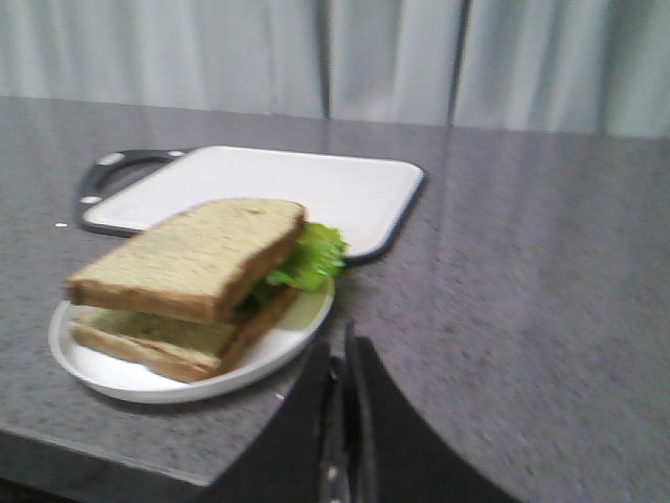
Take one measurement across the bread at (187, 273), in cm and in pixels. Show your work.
Actual size ≈ 13.3 cm
Edges: (115, 308), (304, 219)
Apparent size = √((304 − 115)² + (308 − 219)²) = 209 px
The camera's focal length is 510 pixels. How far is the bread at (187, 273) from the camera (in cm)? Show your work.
Depth = focal length × actual size / apparent size = 510 × 13.3 / 209 = 32.5 cm
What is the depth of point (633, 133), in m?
0.697
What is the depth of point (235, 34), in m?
0.803
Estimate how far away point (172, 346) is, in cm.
30.9
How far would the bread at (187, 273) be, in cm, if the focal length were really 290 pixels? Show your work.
Depth = focal length × actual size / apparent size = 290 × 13.3 / 209 = 18.5 cm
